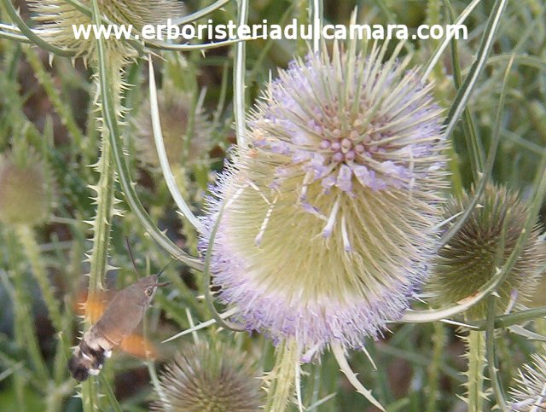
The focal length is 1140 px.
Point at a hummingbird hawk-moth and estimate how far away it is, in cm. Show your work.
Position in the image: (113, 326)
Edge pixels: (73, 377), (164, 268)
Size in pixels = √((164 − 73)² + (377 − 268)²) = 142 px
Physical size ≈ 4.0 cm
Depth = focal length × physical size / size in pixels = 1140 × 4.0 / 142 = 32.1 cm
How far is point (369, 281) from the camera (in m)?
0.298
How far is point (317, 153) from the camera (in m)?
0.286
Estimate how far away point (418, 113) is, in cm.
29.3
